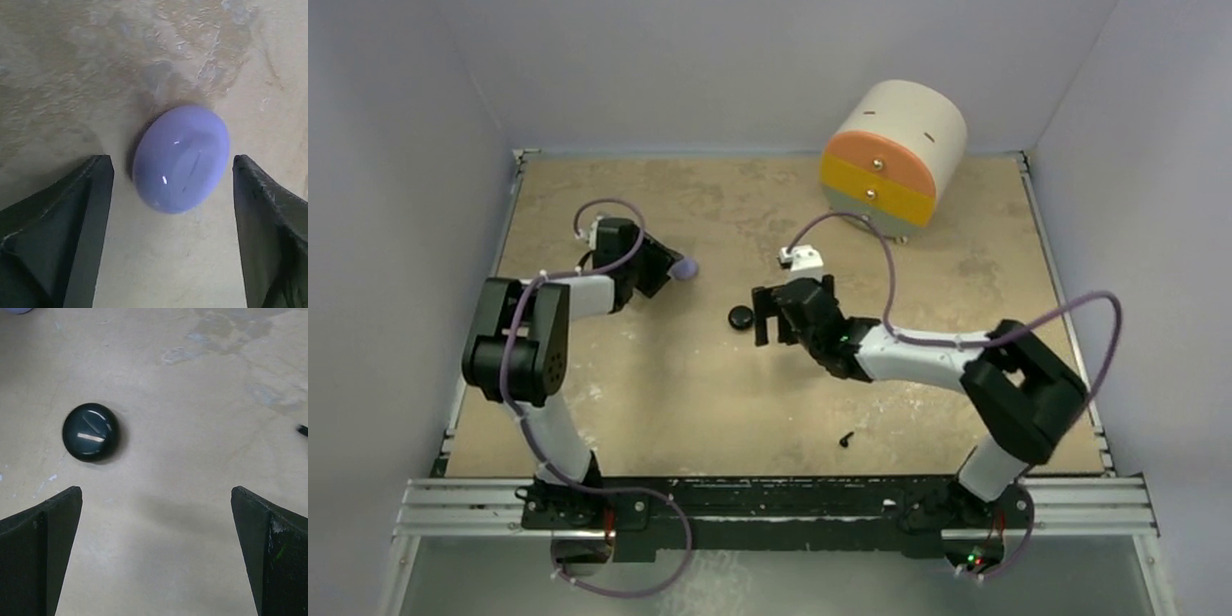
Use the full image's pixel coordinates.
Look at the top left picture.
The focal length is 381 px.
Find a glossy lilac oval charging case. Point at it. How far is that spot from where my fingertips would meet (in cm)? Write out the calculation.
Where the fingertips would meet: pixel (170, 163), depth: about 14.8 cm
Glossy lilac oval charging case: pixel (179, 159), depth: about 15.3 cm
Forward = object depth - fingertip depth = 15.3 - 14.8 = 0.5 cm
Right of the fingertips: about 0.4 cm
Down from the fingertips: about -0.1 cm
Total distance = sqrt(forward^2 + right^2 + down^2) = sqrt(0.5^2 + 0.4^2 + (-0.1)^2) = 0.6 cm
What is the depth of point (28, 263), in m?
0.070
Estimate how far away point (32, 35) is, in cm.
12.1
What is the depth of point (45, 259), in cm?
7.8
